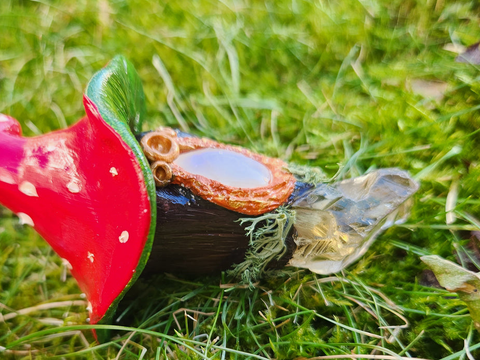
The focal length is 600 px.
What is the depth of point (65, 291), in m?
0.170
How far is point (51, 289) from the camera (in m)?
0.173
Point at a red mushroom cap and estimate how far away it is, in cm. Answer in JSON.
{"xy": [81, 186], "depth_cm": 14.2}
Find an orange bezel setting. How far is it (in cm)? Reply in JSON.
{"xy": [208, 187], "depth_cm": 14.1}
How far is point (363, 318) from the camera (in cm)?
15.0
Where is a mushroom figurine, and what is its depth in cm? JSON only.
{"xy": [174, 197], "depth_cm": 14.2}
